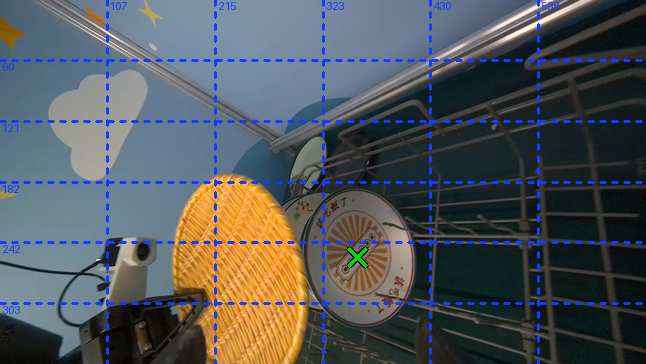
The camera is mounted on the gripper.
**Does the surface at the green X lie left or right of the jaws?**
Right.

